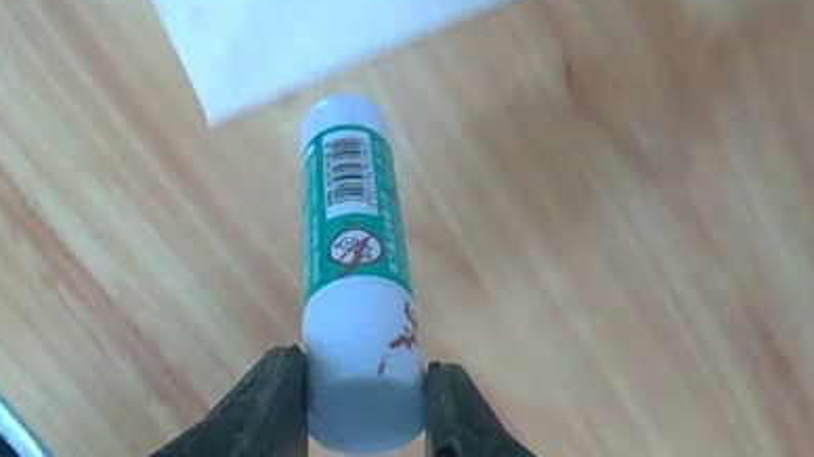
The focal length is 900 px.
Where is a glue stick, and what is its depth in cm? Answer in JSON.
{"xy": [357, 325], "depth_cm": 14.1}
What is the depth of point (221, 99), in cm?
29.3
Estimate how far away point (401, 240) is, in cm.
16.3
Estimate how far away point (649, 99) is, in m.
0.273
